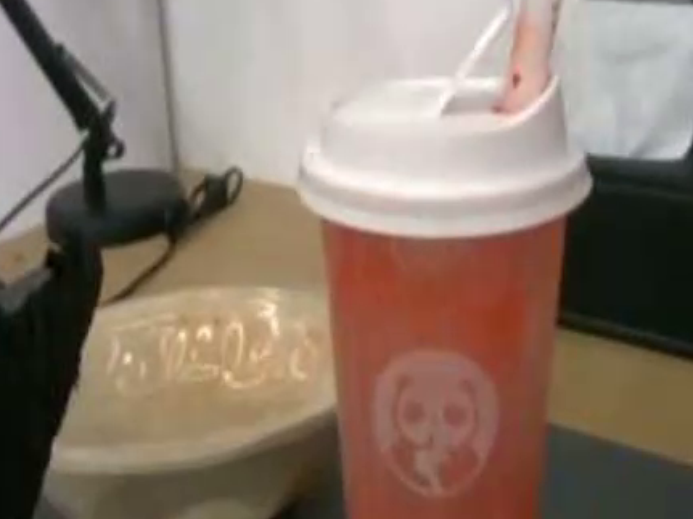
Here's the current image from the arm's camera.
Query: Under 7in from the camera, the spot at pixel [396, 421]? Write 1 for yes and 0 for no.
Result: 0
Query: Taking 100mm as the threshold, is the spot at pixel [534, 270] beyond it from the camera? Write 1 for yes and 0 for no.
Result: 1
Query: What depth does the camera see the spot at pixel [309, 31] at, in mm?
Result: 877mm
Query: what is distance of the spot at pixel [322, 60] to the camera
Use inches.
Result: 34.4in
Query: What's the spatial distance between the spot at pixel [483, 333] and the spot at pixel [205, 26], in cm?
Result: 81.0cm
